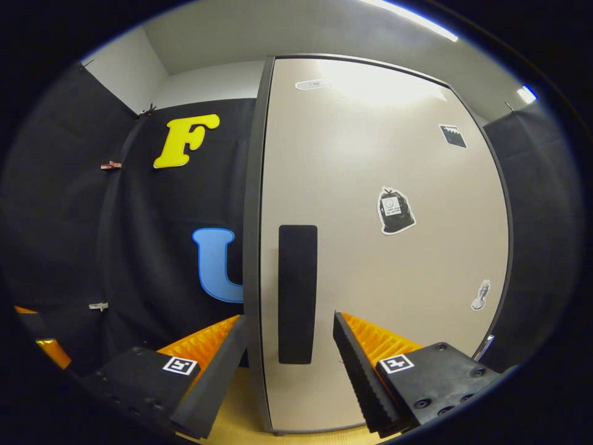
further back: the spot at pixel [219, 177] or the spot at pixel [352, 363] = The spot at pixel [219, 177].
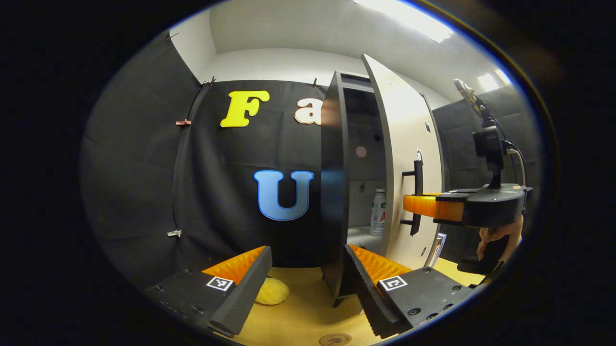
further back: the spot at pixel [347, 190] or the spot at pixel [376, 131] = The spot at pixel [376, 131].
